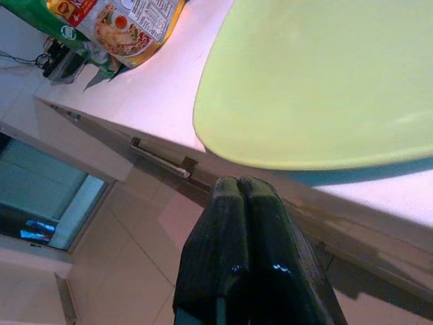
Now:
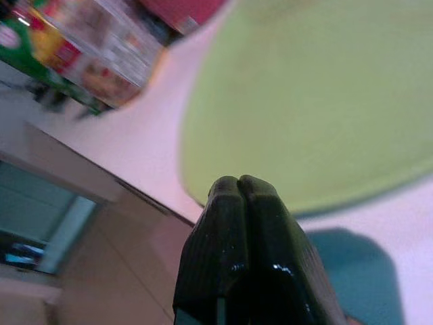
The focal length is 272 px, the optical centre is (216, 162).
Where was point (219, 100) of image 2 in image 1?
[254, 34]
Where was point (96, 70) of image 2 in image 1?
[112, 19]
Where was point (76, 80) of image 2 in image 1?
[90, 33]
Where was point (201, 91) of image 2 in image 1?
[232, 27]
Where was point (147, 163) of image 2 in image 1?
[170, 112]
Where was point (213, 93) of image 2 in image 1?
[247, 28]
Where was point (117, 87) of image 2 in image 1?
[134, 42]
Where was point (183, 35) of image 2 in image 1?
out of view
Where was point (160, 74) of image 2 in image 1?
[179, 27]
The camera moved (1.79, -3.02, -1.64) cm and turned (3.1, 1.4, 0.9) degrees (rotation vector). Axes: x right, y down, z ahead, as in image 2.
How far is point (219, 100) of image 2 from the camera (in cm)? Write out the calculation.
Match in image 1: (254, 34)
Lens distortion: small
Without the rotation = (254, 34) rotated by (-3.1, -1.4, -0.9) degrees = (245, 51)
Disparity in y = 51 − 100 = -49 px
Pixels from centre = 51 − 162 = -111 px
Depth = (focal length × move down − pixels from centre × move ahead) / disparity = (272 × (-3.02) − (-111) × (-1.64)) / (-49) = (-821.44 − 182.04) / (-49) = -1003.48 / (-49) = 20.5 cm
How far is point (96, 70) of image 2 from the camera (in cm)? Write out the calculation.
Match in image 1: (112, 19)
Lens distortion: small
Without the rotation = (112, 19) rotated by (-3.1, -1.4, -0.9) degrees = (105, 38)
Disparity in y = 38 − 70 = -32 px
Pixels from centre = 38 − 162 = -124 px
Depth = (focal length × move down − pixels from centre × move ahead) / disparity = (272 × (-3.02) − (-124) × (-1.64)) / (-32) = (-821.44 − 203.36) / (-32) = -1024.8 / (-32) = 32.0 cm
